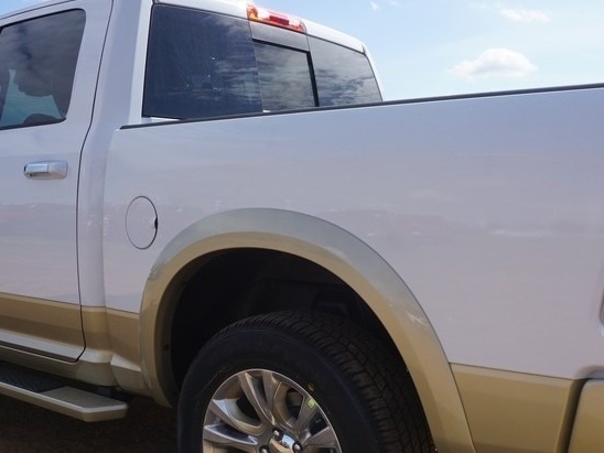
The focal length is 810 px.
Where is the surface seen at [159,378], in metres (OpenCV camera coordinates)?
(-0.54, 0.58, 3.04)

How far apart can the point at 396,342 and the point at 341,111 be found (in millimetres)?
707

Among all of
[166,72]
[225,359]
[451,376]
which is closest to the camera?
[451,376]

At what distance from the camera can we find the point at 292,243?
2518 mm

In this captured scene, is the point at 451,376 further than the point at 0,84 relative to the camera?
No

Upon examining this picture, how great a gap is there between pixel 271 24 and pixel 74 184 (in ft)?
4.49

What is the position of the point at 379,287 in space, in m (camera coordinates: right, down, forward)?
(0.22, 0.17, 2.31)

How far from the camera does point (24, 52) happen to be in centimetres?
388

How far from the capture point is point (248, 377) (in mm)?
2642

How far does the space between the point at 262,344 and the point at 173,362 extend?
742mm

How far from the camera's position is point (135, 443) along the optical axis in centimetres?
412

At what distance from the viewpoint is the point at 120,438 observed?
4.20m

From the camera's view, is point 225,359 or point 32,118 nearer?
point 225,359

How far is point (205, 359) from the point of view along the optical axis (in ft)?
8.96

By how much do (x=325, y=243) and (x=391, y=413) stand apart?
0.54 metres

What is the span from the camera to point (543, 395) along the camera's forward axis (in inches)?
81.4

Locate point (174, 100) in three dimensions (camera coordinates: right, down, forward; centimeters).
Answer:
(-53, -52, 343)

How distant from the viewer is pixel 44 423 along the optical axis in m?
4.43

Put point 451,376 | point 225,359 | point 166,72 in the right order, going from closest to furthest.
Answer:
1. point 451,376
2. point 225,359
3. point 166,72

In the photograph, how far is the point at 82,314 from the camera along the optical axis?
325 centimetres

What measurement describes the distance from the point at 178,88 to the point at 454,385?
73.2 inches

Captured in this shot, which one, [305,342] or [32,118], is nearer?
[305,342]

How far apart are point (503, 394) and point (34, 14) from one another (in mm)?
2848
